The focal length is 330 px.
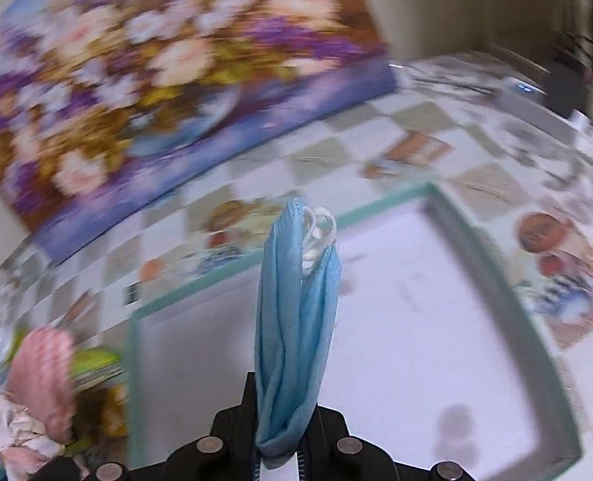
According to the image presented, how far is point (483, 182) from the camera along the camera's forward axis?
269mm

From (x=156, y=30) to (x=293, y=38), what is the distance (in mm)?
163

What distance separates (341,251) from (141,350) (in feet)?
0.647

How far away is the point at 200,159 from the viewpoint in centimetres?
40.4

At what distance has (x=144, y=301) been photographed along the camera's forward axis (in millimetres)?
312

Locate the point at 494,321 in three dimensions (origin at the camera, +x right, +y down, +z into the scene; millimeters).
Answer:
(139, 50, 192)

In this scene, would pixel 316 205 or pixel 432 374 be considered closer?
pixel 432 374

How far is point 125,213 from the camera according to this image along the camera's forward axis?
0.419 meters

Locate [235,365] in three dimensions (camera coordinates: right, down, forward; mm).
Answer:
(-47, 95, 234)

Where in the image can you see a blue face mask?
(294, 314)

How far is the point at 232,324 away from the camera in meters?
0.258

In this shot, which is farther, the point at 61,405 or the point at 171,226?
the point at 171,226

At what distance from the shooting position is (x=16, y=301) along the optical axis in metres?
0.445

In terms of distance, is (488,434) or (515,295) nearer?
(488,434)

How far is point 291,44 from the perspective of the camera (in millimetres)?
348

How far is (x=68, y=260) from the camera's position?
0.431m

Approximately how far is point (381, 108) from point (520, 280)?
264 millimetres

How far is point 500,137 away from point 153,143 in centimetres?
41.0
